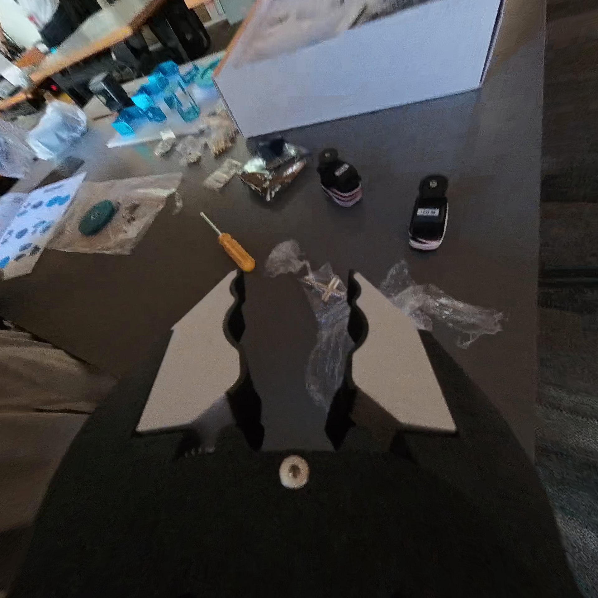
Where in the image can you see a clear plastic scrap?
(323,326)

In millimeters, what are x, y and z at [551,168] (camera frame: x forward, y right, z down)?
(1028, 1033, -533)

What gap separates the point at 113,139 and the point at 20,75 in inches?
104.39

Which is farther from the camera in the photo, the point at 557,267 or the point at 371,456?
the point at 557,267

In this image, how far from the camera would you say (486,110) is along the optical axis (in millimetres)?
285

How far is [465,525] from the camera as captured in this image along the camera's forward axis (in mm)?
43

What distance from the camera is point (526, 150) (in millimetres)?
248

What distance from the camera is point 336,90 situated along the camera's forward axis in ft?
1.049

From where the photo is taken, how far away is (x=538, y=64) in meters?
0.289

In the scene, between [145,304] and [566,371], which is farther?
[566,371]

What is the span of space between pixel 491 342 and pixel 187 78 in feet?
2.685

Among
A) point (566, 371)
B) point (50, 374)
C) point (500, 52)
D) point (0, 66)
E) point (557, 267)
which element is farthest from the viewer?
point (0, 66)

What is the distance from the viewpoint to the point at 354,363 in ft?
0.256

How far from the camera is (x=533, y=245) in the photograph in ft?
0.683

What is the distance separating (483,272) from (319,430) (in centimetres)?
18.9

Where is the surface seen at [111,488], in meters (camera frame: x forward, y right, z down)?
(0.051, -0.038, 0.038)

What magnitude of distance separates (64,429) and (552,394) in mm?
1137

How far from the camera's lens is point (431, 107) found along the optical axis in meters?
0.314

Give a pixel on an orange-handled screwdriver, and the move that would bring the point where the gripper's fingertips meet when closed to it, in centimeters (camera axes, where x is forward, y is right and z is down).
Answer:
[231, 249], offset (15.2, -8.1, -4.5)
